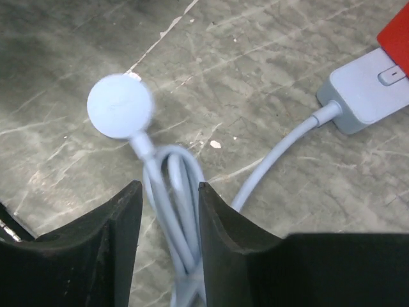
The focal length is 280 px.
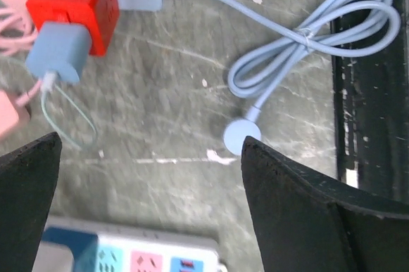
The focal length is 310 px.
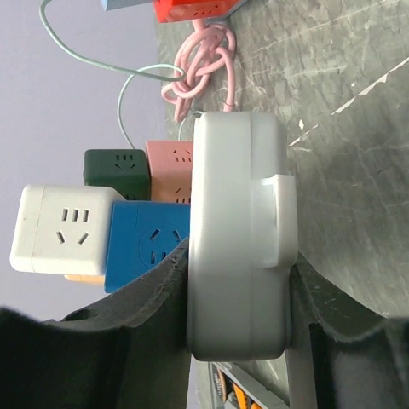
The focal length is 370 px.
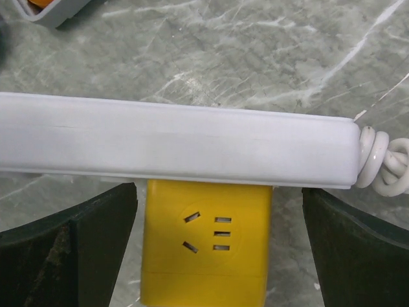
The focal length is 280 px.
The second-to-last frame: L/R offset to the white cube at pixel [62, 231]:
Left: 4.4 inches.
